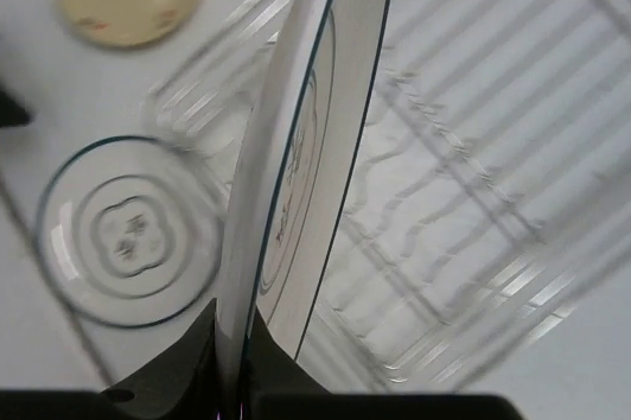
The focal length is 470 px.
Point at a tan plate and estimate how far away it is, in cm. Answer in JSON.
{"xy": [119, 6], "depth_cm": 44.7}
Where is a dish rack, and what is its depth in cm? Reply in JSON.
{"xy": [488, 211], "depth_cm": 42.3}
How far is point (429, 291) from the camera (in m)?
0.43
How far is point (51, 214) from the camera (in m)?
0.45
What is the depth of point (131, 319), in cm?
44.9
